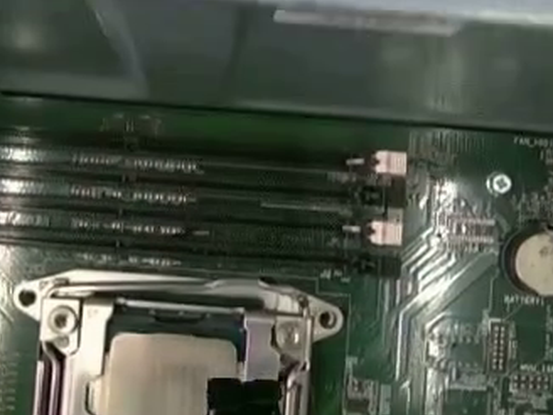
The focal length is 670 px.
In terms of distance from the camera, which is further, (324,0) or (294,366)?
(294,366)

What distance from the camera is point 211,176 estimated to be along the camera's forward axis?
209 millimetres

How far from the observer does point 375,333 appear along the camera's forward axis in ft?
0.72

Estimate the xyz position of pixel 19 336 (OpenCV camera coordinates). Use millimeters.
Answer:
(-80, 40, 203)

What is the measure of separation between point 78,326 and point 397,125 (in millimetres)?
116

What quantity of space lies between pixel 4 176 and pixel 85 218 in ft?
0.09

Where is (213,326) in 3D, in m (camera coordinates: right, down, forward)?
(-0.020, 0.036, 0.207)

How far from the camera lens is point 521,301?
0.22 m

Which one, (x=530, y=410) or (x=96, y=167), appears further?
(x=530, y=410)

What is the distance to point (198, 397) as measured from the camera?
0.666ft

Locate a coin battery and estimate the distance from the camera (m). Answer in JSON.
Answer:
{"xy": [542, 260], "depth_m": 0.218}

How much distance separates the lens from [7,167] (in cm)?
20.1

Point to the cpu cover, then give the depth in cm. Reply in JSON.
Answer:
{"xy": [59, 366], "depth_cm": 20.1}

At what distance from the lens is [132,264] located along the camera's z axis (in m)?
0.21

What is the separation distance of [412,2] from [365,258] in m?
0.15

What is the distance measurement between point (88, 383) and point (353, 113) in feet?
0.38

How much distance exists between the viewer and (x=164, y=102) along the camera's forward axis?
0.20 m

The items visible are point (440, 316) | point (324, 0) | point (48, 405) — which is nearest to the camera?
point (324, 0)

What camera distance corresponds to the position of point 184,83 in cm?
17.3
